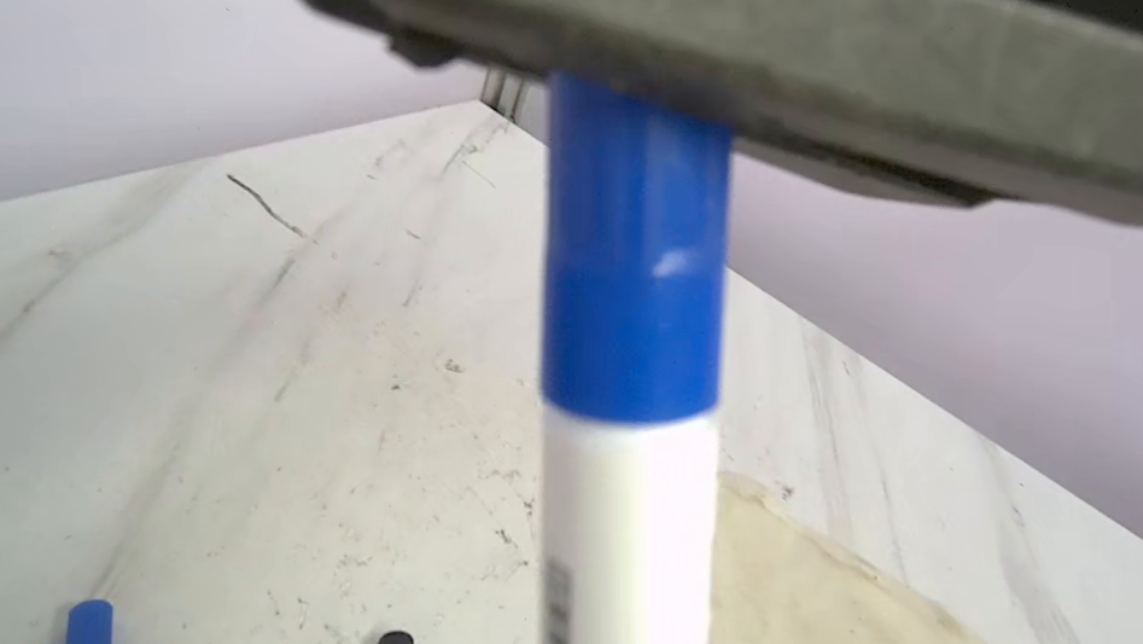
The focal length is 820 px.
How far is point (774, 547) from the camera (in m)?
0.416
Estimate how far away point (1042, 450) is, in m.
0.644
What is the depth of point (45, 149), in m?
0.452
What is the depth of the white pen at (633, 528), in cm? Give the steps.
Real span: about 1.2 cm
Edges: (541, 525), (714, 531)
Span in pixels = sqrt((714 - 541)^2 + (531 - 525)^2) = 173 px
Depth = focal length * real span / span in pixels = 820 * 1.2 / 173 = 5.7 cm
